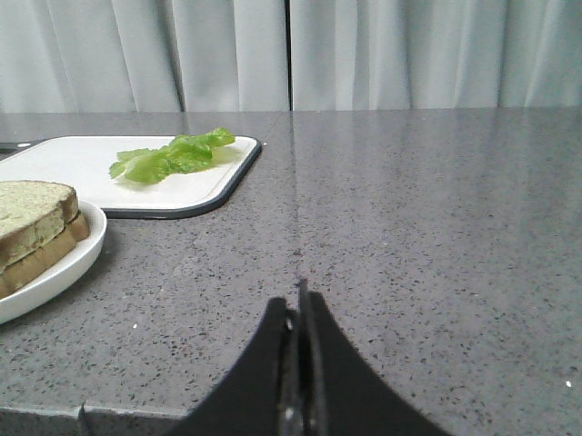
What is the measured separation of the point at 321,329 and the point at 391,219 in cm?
29.1

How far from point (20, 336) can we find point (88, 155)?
1.119ft

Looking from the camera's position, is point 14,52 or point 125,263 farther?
point 14,52

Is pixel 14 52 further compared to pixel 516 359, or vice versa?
pixel 14 52

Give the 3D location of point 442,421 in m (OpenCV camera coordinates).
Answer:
(0.066, 0.092, 0.194)

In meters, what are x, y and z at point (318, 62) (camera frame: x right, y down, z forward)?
(0.050, -0.237, 0.731)

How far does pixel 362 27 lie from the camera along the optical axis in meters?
0.69

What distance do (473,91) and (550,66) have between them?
0.11 m

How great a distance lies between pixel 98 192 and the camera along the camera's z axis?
17.34 inches

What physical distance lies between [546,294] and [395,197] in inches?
6.50

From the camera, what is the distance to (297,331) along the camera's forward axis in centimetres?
9.5

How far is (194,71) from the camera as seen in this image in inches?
30.19

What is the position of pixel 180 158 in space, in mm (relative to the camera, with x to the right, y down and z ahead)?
(-118, -54, 491)

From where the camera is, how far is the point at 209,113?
776mm

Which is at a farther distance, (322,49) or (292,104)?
(292,104)

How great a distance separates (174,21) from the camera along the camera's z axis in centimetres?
73.0

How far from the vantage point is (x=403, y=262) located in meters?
0.31

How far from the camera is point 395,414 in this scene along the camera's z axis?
6.5 cm

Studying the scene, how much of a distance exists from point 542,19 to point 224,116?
19.58 inches

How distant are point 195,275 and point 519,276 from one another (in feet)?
0.70

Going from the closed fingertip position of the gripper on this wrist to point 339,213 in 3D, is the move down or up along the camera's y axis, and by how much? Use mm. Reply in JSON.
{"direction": "up", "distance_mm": 27}

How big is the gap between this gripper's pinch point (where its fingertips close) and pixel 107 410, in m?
0.14

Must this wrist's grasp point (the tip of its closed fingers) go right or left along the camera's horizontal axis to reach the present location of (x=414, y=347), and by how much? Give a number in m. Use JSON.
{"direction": "right", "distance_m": 0.063}

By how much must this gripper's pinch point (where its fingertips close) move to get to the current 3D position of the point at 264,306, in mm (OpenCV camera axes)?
(-17, 28, 155)

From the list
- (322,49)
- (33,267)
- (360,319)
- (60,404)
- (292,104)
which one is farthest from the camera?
(292,104)

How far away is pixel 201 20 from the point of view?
2.393ft

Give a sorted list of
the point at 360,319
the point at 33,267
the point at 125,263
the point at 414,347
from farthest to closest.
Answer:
1. the point at 125,263
2. the point at 33,267
3. the point at 360,319
4. the point at 414,347
